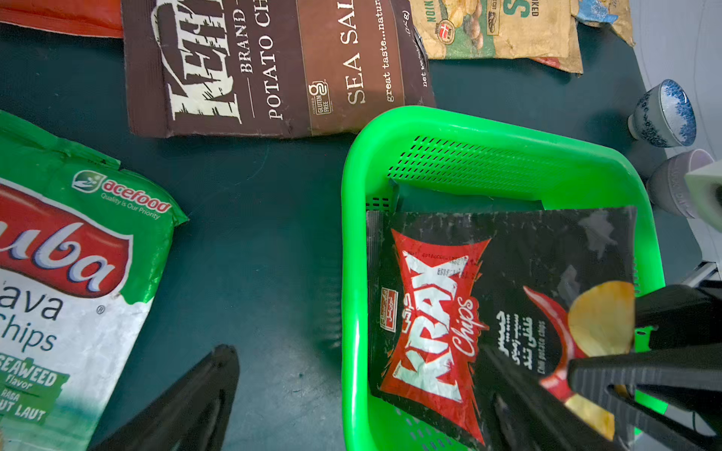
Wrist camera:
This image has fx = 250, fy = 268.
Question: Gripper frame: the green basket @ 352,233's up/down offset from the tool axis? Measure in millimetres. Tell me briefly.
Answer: Just 5 mm up.

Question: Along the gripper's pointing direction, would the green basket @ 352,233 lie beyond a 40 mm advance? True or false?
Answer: true

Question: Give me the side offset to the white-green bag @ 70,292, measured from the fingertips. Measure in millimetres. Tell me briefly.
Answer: Estimate: 196 mm left.

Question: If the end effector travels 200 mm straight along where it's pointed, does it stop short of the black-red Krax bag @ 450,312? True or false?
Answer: false

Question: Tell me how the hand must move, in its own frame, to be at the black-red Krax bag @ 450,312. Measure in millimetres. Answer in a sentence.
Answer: Move 72 mm right, 61 mm down and 81 mm forward.

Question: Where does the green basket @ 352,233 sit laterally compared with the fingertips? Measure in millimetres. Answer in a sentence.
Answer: My estimate is 3 mm left.

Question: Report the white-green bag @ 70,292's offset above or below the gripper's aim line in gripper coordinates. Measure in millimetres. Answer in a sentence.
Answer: In the gripper's frame, the vertical correction needed to align with the white-green bag @ 70,292 is 32 mm down.

